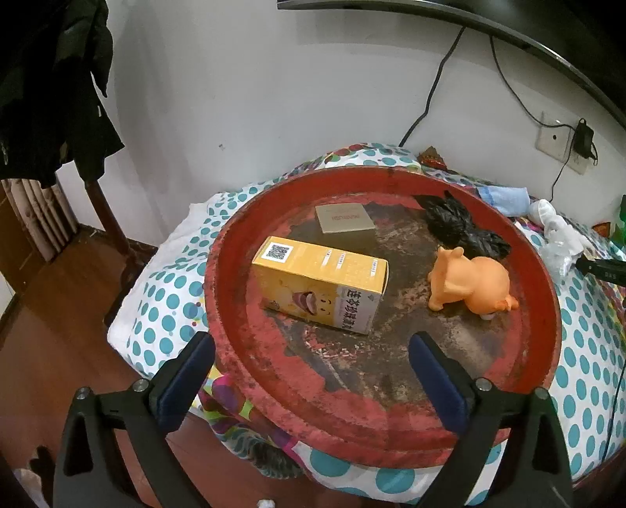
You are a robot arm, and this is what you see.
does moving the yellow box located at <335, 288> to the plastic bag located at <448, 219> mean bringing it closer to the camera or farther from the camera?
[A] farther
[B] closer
[A] farther
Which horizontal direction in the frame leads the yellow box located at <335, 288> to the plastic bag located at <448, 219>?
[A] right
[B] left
[A] right
